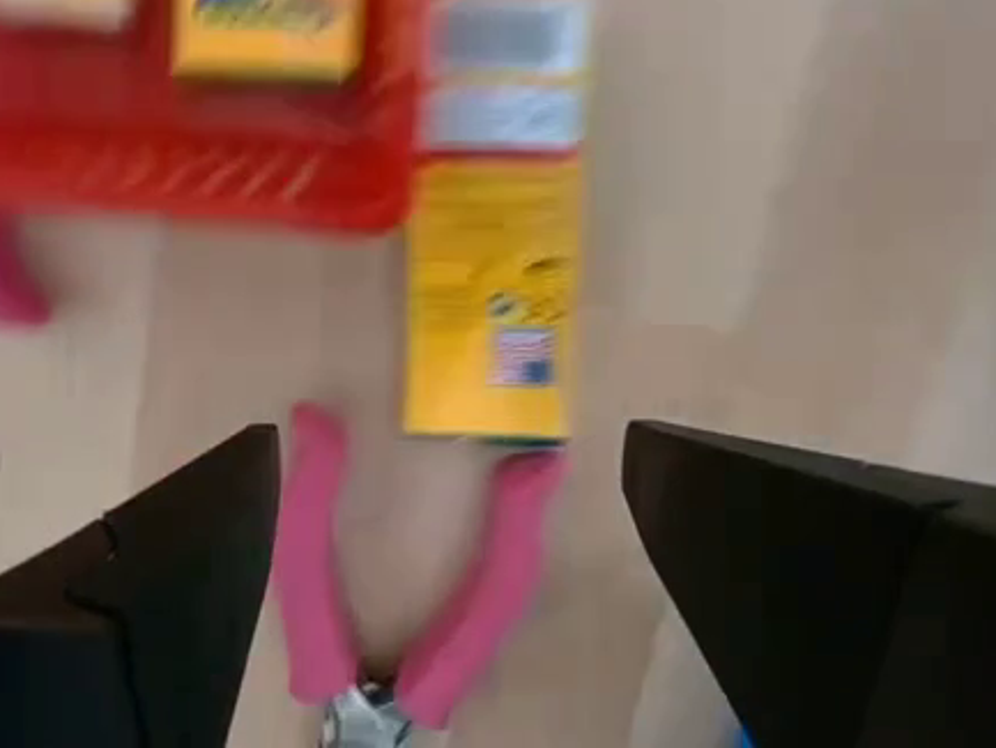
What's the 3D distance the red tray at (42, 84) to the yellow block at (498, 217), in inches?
Around 3.9 inches, point to point.
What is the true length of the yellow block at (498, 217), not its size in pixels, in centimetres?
Around 6.0 centimetres long.
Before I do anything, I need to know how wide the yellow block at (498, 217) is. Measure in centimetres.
Around 3.4 centimetres across.
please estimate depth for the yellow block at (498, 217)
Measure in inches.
Maybe 6.3 inches.
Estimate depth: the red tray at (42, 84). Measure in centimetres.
15.6 centimetres.
